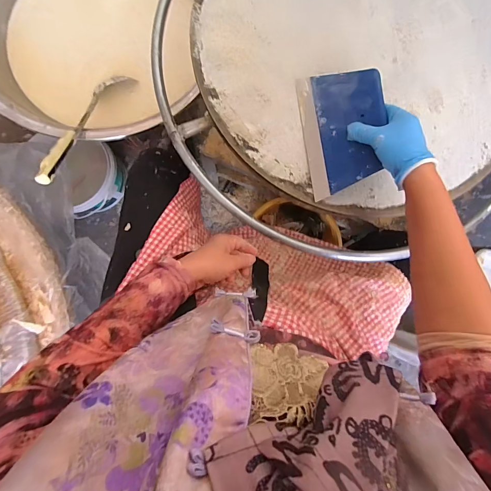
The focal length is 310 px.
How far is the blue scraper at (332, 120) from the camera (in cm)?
47.0
